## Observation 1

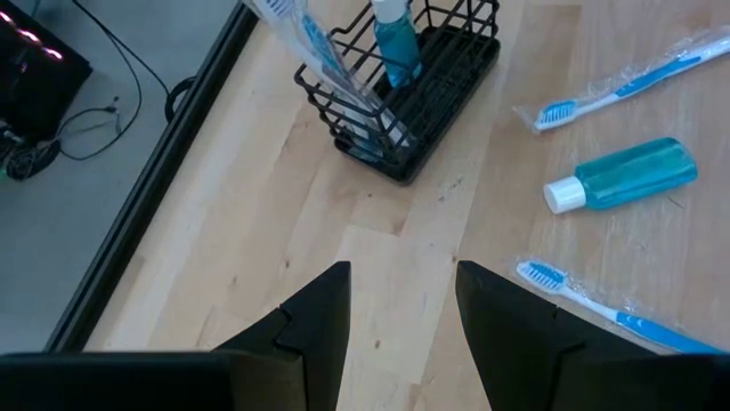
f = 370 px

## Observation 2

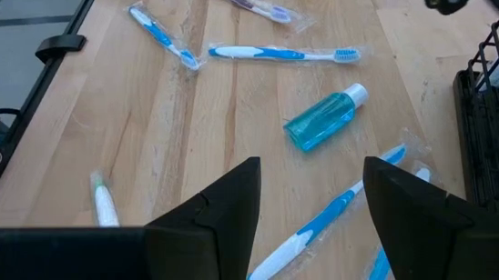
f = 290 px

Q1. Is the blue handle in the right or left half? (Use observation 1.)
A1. Right

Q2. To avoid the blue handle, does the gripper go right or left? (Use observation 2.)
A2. Left

